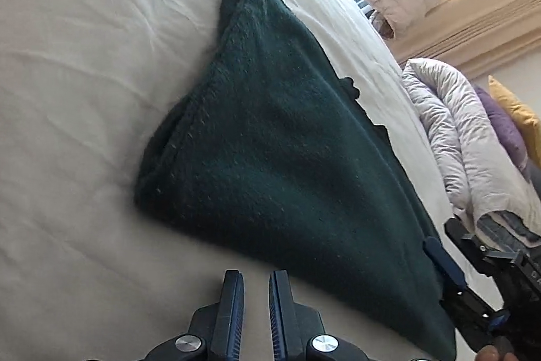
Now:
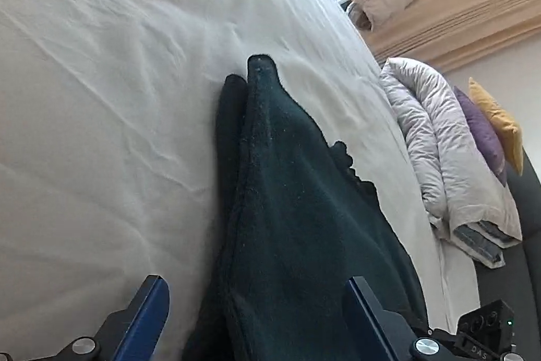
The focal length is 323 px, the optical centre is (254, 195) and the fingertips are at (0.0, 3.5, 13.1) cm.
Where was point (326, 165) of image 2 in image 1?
[327, 72]
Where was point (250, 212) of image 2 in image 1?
[239, 45]
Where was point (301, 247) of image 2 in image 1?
[296, 99]
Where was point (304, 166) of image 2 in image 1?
[302, 56]
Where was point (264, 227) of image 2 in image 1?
[255, 63]
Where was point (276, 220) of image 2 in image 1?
[269, 67]
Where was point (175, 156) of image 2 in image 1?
[185, 5]
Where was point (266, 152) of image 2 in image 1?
[262, 24]
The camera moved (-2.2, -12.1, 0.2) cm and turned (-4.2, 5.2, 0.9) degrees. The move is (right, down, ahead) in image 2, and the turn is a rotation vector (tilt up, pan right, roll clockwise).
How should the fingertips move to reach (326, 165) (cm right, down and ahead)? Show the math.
In image 1: (327, 72)
Lens distortion: small
Corrected for the turn = (327, 72) rotated by (4.2, -5.2, -0.9) degrees = (296, 45)
Disparity in y = 45 - 165 = -120 px
Pixels from centre = 45 - 195 = -150 px
Depth = (focal length * move down - pixels from centre * move ahead) / disparity = (323 * (-12.1) - (-150) * 0.2) / (-120) = (-3908.3 - (-30)) / (-120) = -3878.3 / (-120) = 32.3 cm
Right of the camera = (x - centre x) * depth / focal length = (326 - 254) * 32.3 / 323 = 7.2 cm
Down from the camera = (y - centre y) * depth / focal length = (165 - 195) * 32.3 / 323 = -3.0 cm
Offset = (right, down, depth) - fingertips = (7.2, -3.0, 32.3) - (0.0, 3.5, 13.1) = (7.2, -6.5, 19.2) cm
Would the fingertips close on that exact spot? no
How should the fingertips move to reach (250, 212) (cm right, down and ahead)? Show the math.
In image 1: (239, 45)
Lens distortion: significant, but it mostly cancels in the depth
Corrected for the turn = (239, 45) rotated by (4.2, -5.2, -0.9) degrees = (206, 14)
Disparity in y = 14 - 212 = -198 px
Pixels from centre = 14 - 195 = -181 px
Depth = (focal length * move down - pixels from centre * move ahead) / disparity = (323 * (-12.1) - (-181) * 0.2) / (-198) = (-3908.3 - (-36.2)) / (-198) = -3872.1 / (-198) = 19.6 cm
Right of the camera = (x - centre x) * depth / focal length = (250 - 254) * 19.6 / 323 = -0.2 cm
Down from the camera = (y - centre y) * depth / focal length = (212 - 195) * 19.6 / 323 = 1.0 cm
Offset = (right, down, depth) - fingertips = (-0.2, 1.0, 19.6) - (0.0, 3.5, 13.1) = (-0.2, -2.5, 6.5) cm
Would the fingertips close on that exact spot? no
